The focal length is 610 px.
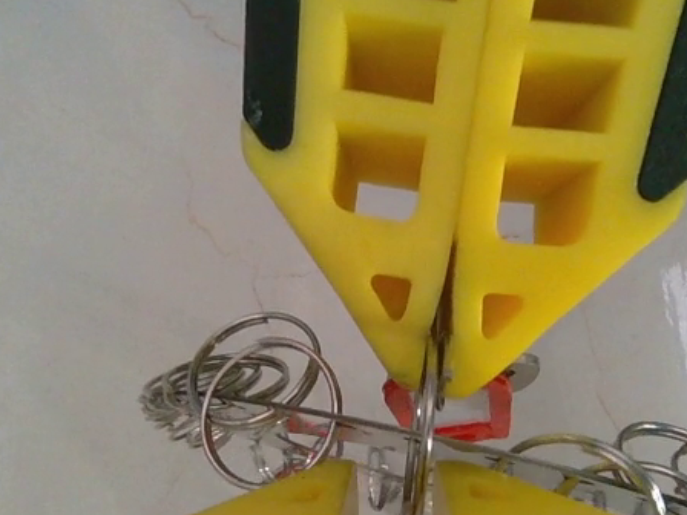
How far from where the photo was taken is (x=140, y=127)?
1.076ft

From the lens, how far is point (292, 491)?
8.1 cm

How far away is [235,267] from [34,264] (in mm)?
103

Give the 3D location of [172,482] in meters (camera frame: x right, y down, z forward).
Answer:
(-0.067, 0.088, 0.239)

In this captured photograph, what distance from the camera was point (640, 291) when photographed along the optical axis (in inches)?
9.22

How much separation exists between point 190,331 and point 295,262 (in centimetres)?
5.4

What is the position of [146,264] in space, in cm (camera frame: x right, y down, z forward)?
(-9.1, 0.3, 28.8)

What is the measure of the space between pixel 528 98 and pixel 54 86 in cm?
34.7

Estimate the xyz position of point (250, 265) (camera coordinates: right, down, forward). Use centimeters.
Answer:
(-4.1, 0.4, 27.6)

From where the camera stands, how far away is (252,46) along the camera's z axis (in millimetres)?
69

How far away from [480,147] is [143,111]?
0.301 meters

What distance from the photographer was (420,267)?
72 millimetres

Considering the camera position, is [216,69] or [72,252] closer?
[72,252]

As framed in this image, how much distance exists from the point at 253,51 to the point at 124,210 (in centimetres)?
25.5

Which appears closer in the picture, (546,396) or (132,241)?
(546,396)

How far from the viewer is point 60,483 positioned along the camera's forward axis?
24.8cm

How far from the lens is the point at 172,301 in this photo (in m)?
0.276

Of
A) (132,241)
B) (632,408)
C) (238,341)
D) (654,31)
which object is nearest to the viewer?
(654,31)

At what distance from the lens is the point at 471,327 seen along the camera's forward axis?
0.073m

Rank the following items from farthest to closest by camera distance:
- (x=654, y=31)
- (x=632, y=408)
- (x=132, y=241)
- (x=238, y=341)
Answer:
(x=132, y=241), (x=238, y=341), (x=632, y=408), (x=654, y=31)

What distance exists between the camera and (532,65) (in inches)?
2.57

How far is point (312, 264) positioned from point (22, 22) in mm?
264

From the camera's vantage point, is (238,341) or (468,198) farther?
(238,341)
